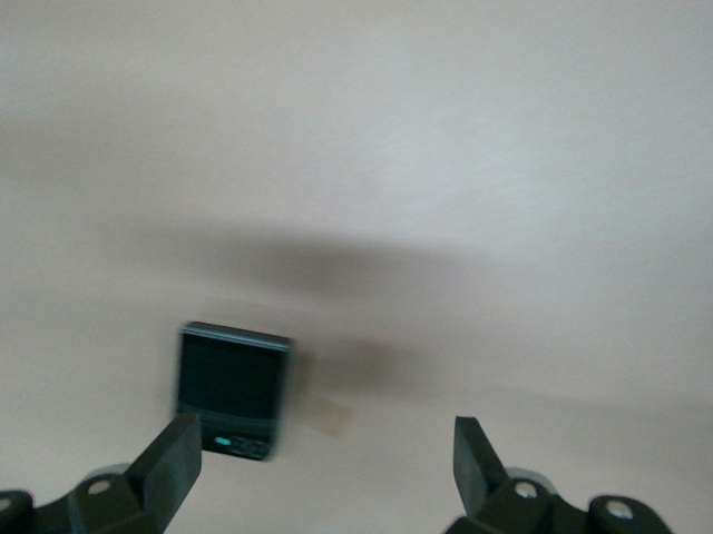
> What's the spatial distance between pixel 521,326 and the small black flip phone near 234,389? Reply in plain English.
Roughly 7.5 inches in a straight line.
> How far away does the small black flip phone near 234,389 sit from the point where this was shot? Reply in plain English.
I'd say 10.9 inches.
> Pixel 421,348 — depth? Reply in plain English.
Estimated at 11.1 inches.
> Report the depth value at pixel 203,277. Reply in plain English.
It's about 11.2 inches away.
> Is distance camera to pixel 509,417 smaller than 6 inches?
No
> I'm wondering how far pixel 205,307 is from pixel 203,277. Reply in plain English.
That's roughly 0.8 inches.
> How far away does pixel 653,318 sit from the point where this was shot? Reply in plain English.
It's 10.6 inches away.
